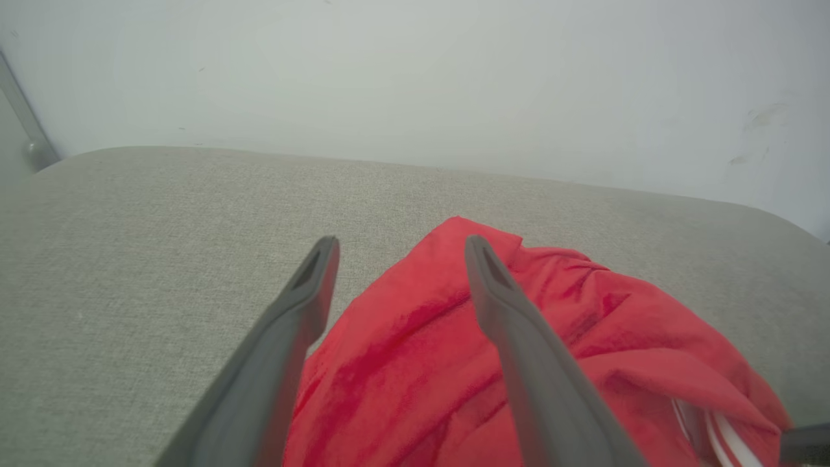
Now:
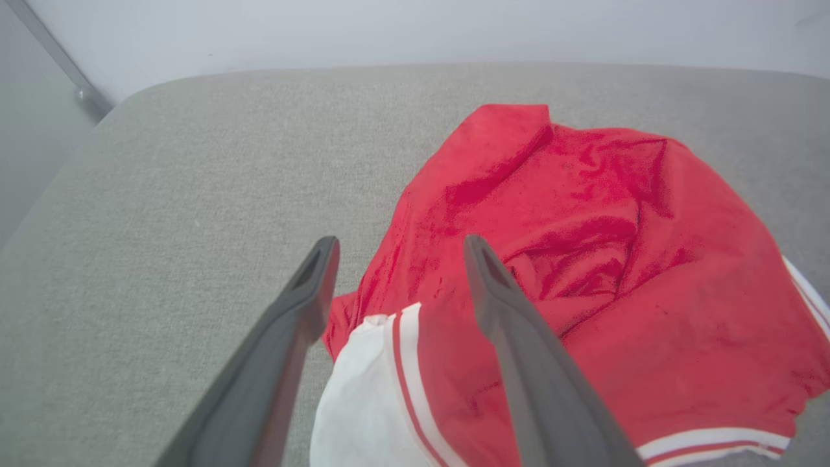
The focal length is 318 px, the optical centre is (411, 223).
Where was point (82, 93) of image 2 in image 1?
[32, 146]
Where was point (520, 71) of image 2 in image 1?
[485, 181]
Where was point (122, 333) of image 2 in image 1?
out of view
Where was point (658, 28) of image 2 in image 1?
[610, 156]
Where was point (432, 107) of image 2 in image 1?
[394, 206]
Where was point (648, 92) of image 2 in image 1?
[607, 213]
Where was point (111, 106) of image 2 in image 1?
[59, 159]
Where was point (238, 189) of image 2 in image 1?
[146, 276]
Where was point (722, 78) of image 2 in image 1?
[674, 205]
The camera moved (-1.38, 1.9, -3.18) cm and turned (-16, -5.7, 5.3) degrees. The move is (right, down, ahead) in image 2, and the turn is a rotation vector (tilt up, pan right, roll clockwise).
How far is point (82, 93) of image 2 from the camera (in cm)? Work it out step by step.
Same point in image 1: (32, 146)
Lens distortion: too large to triangulate
Estimated depth: about 58.6 cm
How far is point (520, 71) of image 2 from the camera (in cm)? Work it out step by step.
Same point in image 1: (485, 181)
Lens distortion: small
Corrected for the turn = (485, 181) rotated by (16, 5.7, -5.3) degrees = (518, 72)
Disparity in x = 518 - 520 = -2 px, too small to triangulate
Estimated depth: about 39.8 cm
